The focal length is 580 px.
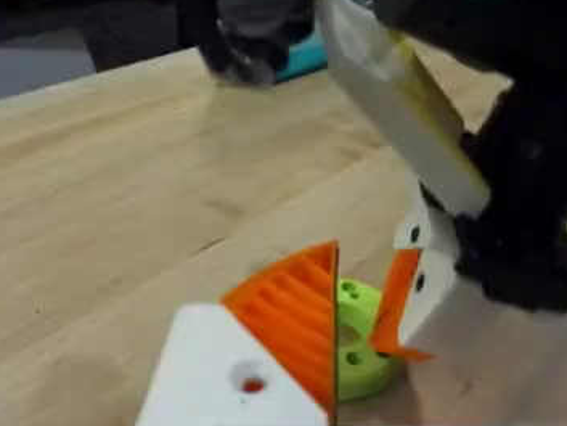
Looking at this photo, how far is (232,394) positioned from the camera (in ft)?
0.35

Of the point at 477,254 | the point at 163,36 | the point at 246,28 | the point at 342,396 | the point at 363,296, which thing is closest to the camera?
the point at 246,28

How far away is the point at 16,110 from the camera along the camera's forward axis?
60.0 cm

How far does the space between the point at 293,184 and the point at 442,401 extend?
24.5cm

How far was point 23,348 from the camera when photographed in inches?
14.31

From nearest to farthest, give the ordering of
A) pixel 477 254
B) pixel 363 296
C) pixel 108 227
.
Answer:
pixel 477 254 → pixel 363 296 → pixel 108 227

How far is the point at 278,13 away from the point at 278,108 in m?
0.46

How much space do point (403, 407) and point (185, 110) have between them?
0.40 m

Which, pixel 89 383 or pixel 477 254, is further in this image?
pixel 89 383

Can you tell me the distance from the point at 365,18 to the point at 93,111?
1.496ft

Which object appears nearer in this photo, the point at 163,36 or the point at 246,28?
the point at 246,28

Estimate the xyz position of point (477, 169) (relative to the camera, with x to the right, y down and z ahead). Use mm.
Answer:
(83, -19, 242)

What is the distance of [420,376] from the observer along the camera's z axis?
0.35m

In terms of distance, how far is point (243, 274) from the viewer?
1.377 ft

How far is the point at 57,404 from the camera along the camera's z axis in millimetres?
332

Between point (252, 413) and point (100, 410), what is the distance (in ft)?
0.83

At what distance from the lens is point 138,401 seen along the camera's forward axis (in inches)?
13.12

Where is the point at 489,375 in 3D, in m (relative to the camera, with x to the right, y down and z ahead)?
(0.127, 0.100, 0.349)

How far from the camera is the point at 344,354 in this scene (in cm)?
33.7

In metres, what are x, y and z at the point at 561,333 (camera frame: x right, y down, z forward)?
(0.189, 0.082, 0.379)

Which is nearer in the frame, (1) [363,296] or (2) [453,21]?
(2) [453,21]

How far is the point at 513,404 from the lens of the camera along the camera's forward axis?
1.091ft

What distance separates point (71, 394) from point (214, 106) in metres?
0.36
